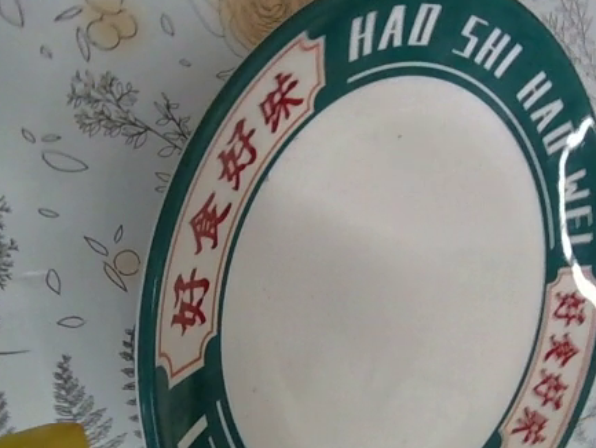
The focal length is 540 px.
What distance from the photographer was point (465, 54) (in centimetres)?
17.2

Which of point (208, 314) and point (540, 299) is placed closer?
point (208, 314)

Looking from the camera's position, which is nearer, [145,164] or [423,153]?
[145,164]

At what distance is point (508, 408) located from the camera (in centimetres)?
21.2

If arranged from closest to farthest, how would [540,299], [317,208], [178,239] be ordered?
[178,239] < [317,208] < [540,299]

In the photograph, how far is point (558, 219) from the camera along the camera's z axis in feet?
0.699

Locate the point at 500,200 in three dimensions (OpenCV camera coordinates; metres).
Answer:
(0.078, -0.009, 0.202)

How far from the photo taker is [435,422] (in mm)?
199

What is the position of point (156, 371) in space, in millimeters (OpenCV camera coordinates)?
(-32, 34, 122)

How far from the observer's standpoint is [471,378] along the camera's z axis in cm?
20.5

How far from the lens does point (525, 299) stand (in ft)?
0.704

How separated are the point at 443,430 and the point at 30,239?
0.158 m

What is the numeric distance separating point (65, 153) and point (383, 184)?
9.7 centimetres

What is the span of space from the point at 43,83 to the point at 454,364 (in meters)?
0.166

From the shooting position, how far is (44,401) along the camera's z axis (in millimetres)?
148

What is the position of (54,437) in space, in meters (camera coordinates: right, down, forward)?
(-0.039, 0.034, 0.087)

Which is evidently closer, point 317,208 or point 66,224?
point 66,224

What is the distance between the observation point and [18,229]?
14.2 cm

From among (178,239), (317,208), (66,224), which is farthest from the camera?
(317,208)

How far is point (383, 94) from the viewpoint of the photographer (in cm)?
17.1

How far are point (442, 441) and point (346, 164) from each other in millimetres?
114

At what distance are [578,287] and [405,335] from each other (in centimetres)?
8.8
